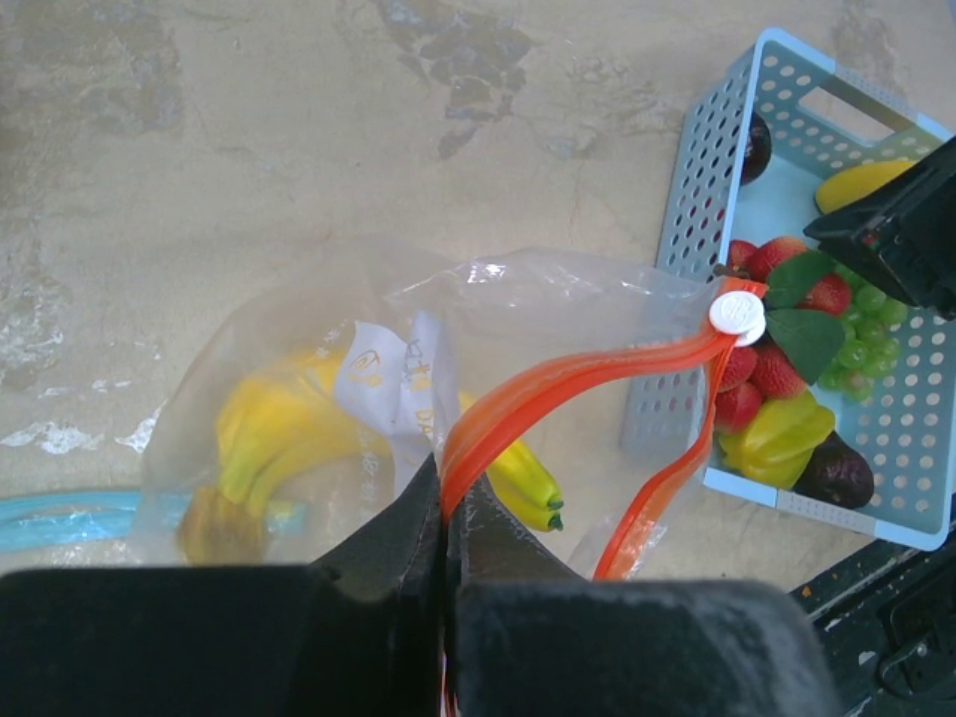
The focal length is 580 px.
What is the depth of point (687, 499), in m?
0.40
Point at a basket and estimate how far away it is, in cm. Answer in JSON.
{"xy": [787, 82], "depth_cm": 39.3}
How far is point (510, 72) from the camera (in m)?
0.39
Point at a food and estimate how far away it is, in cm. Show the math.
Position in the image: (838, 477)
Edge pixels: (810, 459), (872, 492)
Apparent size = √((872 - 810)² + (492 - 459)²) = 70 px
Real size ≈ 4.6 cm
Distance from the camera = focal length · real size / apparent size = 580 · 4.6 / 70 = 38.1 cm
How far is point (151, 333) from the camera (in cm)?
30.2
